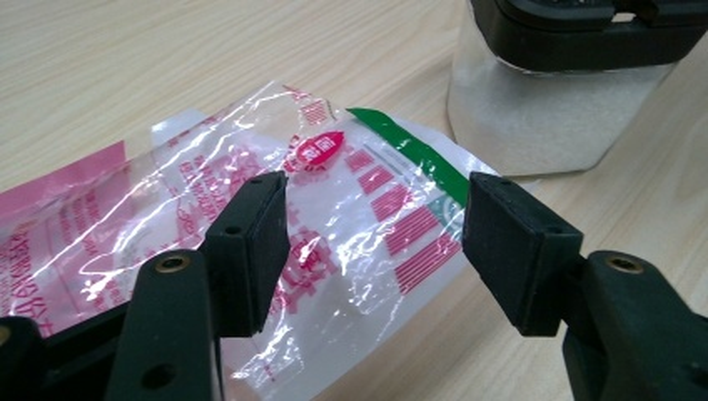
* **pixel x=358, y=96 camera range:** 23.1 cm
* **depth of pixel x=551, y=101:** 14.4 cm
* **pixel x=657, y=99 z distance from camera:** 21.9 cm
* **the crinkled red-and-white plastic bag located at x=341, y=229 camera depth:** 13.2 cm
